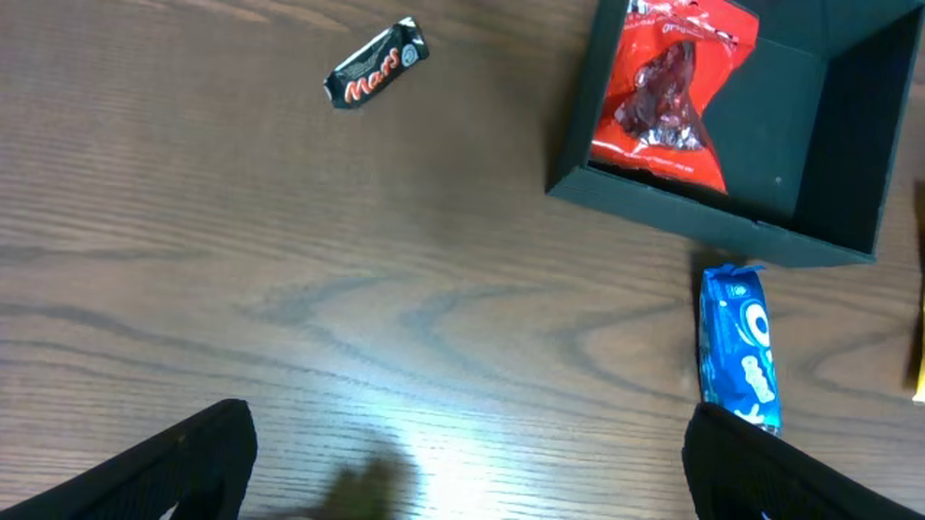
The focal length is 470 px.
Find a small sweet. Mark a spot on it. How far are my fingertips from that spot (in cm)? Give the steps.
Where the fingertips would meet: at (461, 426), depth ≈ 9.5 cm
Small sweet: at (377, 64), depth ≈ 33.4 cm
Forward = object depth − fingertip depth = 33.4 − 9.5 = 23.9 cm
Right of the fingertips ≈ -6.2 cm
Down from the fingertips ≈ -17.4 cm
Total distance = √(forward² + right² + down²) = √(23.9² + (-6.2)² + (-17.4)²) = 30.2 cm
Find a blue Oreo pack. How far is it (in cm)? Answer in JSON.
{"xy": [737, 361], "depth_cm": 32.2}
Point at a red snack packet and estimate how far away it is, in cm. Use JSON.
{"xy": [688, 38], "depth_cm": 32.6}
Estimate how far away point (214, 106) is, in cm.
34.7
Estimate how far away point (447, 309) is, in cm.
34.9
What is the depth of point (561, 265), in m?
0.357
